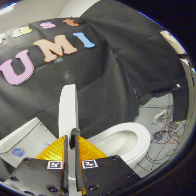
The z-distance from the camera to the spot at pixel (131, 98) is 40.2 inches.
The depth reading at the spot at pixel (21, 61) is 17.1 inches.
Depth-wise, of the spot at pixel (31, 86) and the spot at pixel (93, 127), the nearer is the spot at pixel (31, 86).
